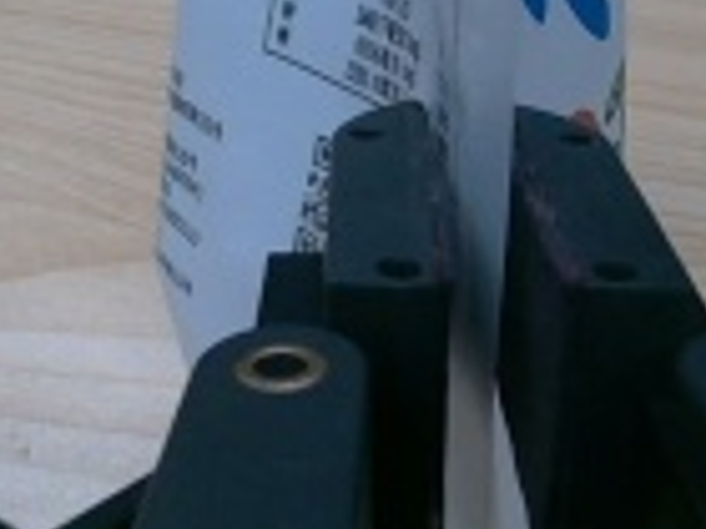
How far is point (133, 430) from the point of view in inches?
7.65

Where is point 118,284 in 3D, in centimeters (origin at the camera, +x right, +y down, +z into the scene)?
(-4.6, 0.4, 21.8)

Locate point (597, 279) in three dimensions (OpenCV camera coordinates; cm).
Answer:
(1.7, 0.1, 7.5)

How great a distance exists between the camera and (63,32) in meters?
0.280

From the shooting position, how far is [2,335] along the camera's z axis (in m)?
0.210

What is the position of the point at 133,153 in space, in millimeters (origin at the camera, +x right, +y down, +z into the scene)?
(-49, -25, 245)

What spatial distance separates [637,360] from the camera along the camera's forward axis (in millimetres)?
76

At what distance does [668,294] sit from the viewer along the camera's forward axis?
75mm

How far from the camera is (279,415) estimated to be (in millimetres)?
66

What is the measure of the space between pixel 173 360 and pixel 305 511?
14.9cm

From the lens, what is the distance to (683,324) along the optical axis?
75 mm

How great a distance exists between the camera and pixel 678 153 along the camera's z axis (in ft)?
0.779

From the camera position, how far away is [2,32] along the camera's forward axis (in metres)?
0.281
